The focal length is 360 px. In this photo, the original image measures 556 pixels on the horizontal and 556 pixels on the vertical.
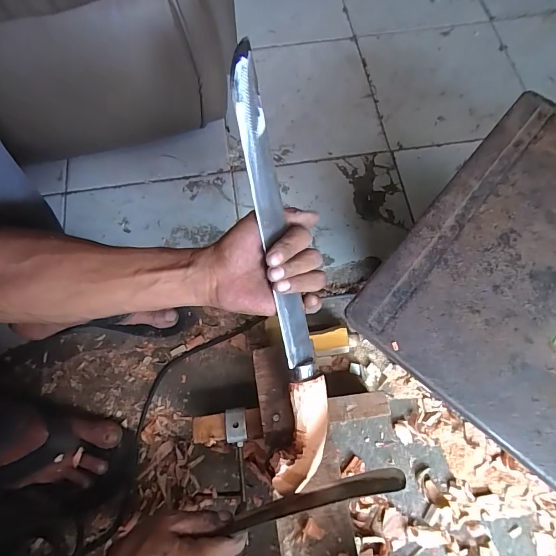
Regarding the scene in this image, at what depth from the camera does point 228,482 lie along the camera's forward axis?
49.3 cm

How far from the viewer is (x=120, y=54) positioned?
430mm

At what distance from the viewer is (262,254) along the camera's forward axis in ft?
1.141

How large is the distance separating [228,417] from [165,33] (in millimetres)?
472

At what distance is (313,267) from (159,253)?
0.152 m

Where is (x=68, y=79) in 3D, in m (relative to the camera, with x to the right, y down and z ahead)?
(-0.254, -0.242, 0.435)

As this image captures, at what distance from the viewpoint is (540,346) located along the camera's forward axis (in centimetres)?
31.1

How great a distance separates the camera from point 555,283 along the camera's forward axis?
1.075ft

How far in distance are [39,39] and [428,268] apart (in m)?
0.485

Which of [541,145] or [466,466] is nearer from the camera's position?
[541,145]

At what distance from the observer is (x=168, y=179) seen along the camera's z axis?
0.646 metres

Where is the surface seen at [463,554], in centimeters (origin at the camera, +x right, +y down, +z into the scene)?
(23.6, 35.1, 45.3)

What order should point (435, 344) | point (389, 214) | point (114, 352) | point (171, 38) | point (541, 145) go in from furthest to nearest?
point (389, 214) → point (114, 352) → point (171, 38) → point (541, 145) → point (435, 344)

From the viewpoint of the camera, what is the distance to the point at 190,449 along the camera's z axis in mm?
504

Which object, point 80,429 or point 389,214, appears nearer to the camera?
point 80,429

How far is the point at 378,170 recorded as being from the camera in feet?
2.149

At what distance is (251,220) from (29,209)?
0.867 feet

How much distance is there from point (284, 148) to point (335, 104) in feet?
0.507

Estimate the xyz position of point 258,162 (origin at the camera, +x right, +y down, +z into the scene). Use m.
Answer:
(-0.018, -0.107, 0.331)

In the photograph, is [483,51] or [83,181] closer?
[83,181]

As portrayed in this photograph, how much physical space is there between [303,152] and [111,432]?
0.553 metres

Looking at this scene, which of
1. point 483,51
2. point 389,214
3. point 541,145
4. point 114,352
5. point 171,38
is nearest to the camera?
point 541,145

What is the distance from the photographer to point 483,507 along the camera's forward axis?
0.476 metres
